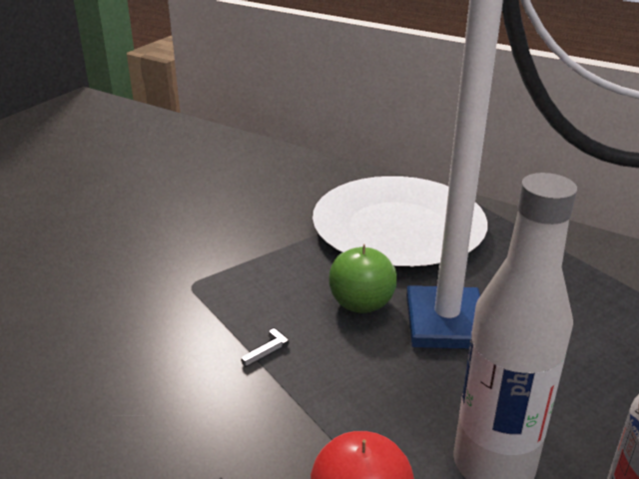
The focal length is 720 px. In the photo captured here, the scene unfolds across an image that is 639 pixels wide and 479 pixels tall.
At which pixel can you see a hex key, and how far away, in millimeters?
(266, 348), 624 millimeters

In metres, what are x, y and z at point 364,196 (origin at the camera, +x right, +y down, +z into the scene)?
(0.054, -0.052, 0.851)

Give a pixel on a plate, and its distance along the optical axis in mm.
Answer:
(390, 219), 818 mm

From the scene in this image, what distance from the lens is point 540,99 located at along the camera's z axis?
542mm

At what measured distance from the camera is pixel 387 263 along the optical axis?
660mm

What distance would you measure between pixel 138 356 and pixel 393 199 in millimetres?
368

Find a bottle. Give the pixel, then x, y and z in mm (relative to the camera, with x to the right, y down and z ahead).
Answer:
(518,341), at (120, 62, 436)

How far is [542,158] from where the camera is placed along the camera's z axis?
1.071m

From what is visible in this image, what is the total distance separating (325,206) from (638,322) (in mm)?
345

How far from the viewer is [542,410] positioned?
47.1 centimetres

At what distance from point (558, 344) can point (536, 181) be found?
0.104m

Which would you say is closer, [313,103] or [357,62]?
[357,62]

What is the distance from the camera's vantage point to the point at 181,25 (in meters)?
1.334

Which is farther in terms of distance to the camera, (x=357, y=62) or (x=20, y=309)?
(x=357, y=62)

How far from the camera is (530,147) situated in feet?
3.519

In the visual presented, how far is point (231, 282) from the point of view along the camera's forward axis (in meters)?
0.720

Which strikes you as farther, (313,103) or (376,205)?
(313,103)

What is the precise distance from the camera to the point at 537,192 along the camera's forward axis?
0.403 m

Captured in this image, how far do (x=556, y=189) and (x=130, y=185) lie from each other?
61.6 centimetres

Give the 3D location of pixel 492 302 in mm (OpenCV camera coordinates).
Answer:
(107, 39, 445)
